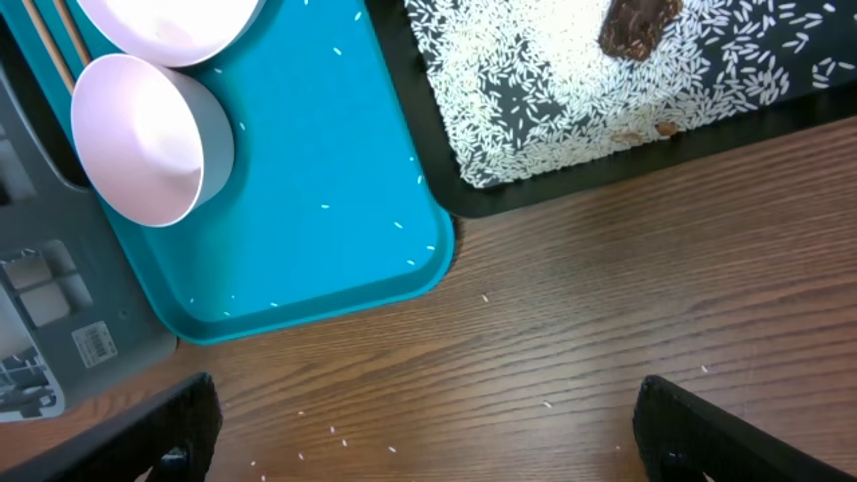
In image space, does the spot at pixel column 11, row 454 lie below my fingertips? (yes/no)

Yes.

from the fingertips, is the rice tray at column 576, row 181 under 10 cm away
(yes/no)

No

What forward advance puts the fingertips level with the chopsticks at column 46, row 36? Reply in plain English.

Looking down the gripper's axis, the fingertips are behind the chopsticks at column 46, row 36 by 12.3 in.

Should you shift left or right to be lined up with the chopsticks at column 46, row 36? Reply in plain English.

Relative to the gripper, the chopsticks at column 46, row 36 is on the left.

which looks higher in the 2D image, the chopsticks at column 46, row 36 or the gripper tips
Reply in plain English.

The chopsticks at column 46, row 36 is higher in the 2D image.

